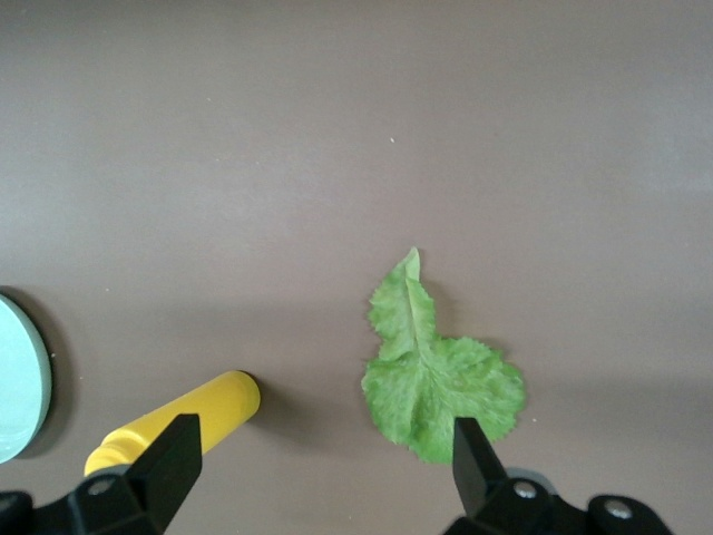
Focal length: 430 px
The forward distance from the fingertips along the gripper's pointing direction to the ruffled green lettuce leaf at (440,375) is 17.5 centimetres.
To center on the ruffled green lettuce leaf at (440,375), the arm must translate right.
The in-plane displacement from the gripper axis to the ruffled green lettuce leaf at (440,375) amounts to 7.7 centimetres to the right and 4.5 centimetres down.
